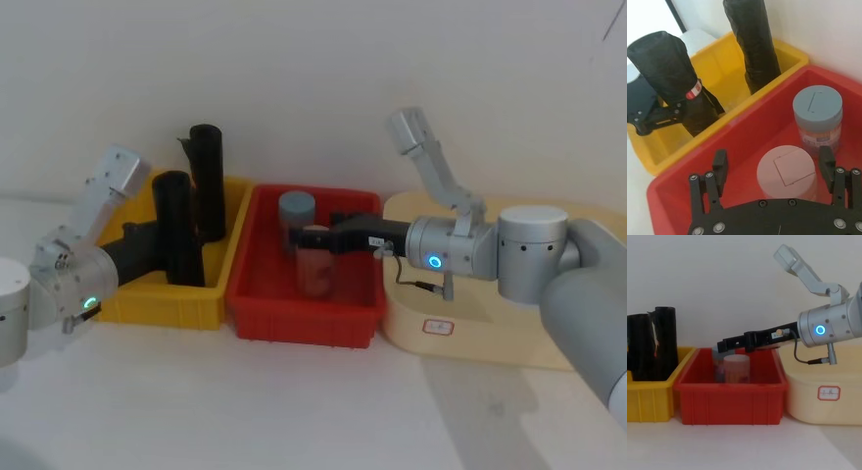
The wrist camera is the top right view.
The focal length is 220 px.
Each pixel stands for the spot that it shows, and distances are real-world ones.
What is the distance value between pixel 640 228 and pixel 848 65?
328 mm

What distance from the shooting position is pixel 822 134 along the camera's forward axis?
212mm

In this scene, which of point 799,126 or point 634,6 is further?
point 634,6

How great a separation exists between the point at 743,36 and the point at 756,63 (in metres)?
0.04

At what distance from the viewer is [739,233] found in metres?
0.10

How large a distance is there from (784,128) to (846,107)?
8.7 cm

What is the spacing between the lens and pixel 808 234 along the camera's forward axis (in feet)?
0.30

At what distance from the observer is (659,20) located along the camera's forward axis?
29.90 inches

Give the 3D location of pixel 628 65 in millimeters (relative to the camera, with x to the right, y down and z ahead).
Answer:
(-296, -133, 577)

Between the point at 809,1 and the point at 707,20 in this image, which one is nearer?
the point at 809,1

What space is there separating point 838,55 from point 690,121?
20.1 cm

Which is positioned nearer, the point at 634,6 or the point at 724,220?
the point at 724,220

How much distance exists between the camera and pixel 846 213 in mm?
102

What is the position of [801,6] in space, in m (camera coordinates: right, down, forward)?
(0.070, -0.135, 0.254)

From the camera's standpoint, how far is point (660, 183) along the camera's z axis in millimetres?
224

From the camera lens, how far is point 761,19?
249 millimetres

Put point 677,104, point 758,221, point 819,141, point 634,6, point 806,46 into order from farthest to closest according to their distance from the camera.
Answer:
point 634,6 > point 806,46 > point 677,104 > point 819,141 > point 758,221

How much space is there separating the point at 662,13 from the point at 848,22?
712mm

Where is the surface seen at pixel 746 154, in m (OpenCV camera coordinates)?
(0.003, 0.048, 0.283)

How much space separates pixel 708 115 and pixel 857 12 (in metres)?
0.21

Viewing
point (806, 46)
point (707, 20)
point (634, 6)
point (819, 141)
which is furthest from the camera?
point (634, 6)

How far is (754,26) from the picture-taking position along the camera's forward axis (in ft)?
0.82

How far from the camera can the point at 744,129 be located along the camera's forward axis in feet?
0.84
